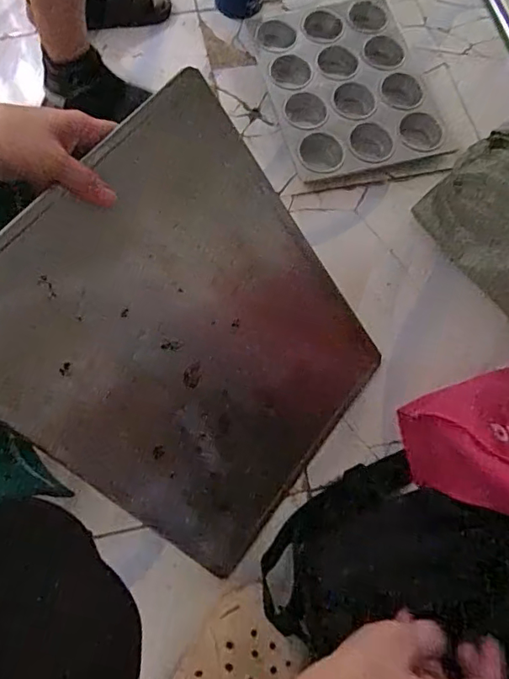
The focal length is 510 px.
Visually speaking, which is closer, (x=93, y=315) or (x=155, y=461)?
(x=93, y=315)

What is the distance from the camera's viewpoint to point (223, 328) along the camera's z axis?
54.1 centimetres

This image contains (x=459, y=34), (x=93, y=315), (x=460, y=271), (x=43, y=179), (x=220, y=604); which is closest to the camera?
(x=43, y=179)

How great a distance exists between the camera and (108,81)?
0.68 meters

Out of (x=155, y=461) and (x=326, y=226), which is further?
(x=326, y=226)

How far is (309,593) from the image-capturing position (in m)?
0.59

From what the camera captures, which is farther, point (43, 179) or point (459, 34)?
point (459, 34)

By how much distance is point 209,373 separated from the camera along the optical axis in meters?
0.54

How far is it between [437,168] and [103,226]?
564 mm

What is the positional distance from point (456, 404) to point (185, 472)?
0.33 m

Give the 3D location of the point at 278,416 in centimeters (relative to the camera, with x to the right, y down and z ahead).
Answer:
(2.4, 8.1, 60.9)

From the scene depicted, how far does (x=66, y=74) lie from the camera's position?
660 mm

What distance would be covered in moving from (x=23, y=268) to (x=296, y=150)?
511mm

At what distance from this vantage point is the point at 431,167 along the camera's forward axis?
2.514 ft

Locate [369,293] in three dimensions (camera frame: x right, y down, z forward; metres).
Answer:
(0.163, -0.073, 0.745)

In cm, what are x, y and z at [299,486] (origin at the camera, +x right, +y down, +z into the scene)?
(5.2, 17.2, 67.0)

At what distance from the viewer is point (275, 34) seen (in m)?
0.82

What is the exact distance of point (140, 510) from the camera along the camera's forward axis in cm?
53.5

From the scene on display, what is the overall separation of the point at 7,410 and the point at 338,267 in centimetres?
49.1

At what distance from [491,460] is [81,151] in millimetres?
459

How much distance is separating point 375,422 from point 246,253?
30.2cm

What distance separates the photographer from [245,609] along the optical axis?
23.61 inches

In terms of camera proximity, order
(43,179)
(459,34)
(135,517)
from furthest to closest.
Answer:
(459,34) → (135,517) → (43,179)
